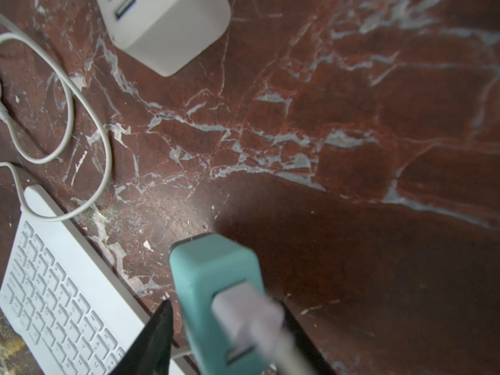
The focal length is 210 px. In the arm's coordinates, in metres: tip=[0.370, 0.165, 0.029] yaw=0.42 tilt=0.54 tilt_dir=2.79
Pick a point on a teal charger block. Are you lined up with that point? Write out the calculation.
Teal charger block: at (212, 263)
Spot straight below the gripper: (221, 309)
Error right in the image: about 0.006 m, ignoring height (the point only appears left of the landing spot because of the viewpoint)
Error up in the image: about 0.030 m
Image right, in the arm's axes = (cos(yaw), sin(yaw)) = (cos(0.42), sin(0.42)) = (0.913, 0.408)
Image up, in the arm's axes = (-sin(yaw), cos(yaw)) = (-0.408, 0.913)
Move = error right * image right + error up * image up = 0.006 * (0.913, 0.408) + 0.030 * (-0.408, 0.913) = (-0.007, 0.030) m
Goal = tip + move = (0.370, 0.165) + (-0.007, 0.030) = (0.363, 0.195) m
Distance to move = sqrt((-0.007)^2 + 0.030^2) = 0.031 m
Lined up (within 0.02 m)? 0.031 >= 0.02, so no
